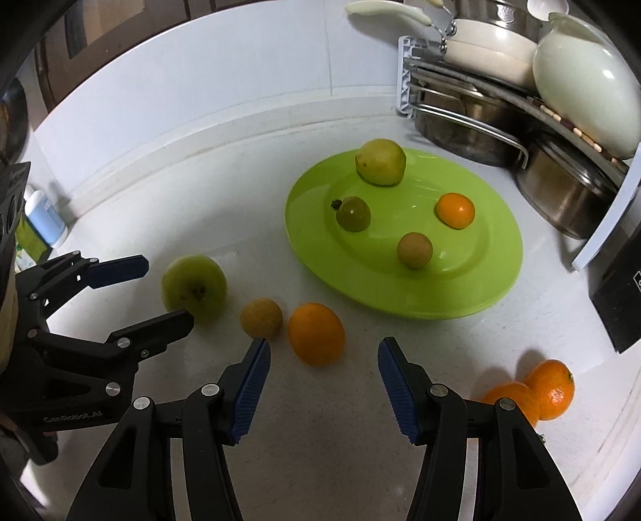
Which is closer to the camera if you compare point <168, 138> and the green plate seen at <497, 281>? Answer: It looks like the green plate seen at <497, 281> is nearer.
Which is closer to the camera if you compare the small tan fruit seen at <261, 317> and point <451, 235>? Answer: It looks like the small tan fruit seen at <261, 317> is nearer.
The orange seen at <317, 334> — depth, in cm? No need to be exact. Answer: 13 centimeters from the camera.
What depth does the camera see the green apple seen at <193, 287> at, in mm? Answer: I'd estimate 143 millimeters.
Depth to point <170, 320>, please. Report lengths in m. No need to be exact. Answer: Somewhere near 0.12 meters.
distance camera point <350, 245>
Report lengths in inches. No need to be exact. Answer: 8 inches from the camera.
